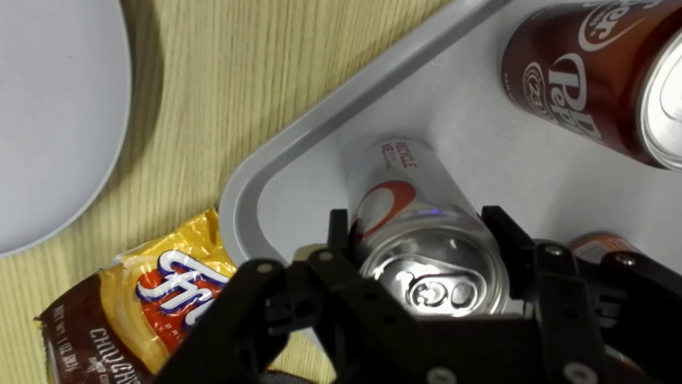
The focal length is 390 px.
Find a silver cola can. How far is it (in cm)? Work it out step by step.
Location: (427, 248)
Endpoints: (355, 246), (479, 217)
Apparent span = √((479 - 355)² + (246 - 217)²) = 127 px
Actual span ≈ 4.5 cm
Depth = focal length · actual span / apparent span = 390 · 4.5 / 127 = 13.8 cm
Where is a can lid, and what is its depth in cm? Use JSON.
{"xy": [659, 118], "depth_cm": 12.7}
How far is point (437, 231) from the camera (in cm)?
13.2
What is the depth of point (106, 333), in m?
0.222
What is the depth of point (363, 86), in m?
0.215
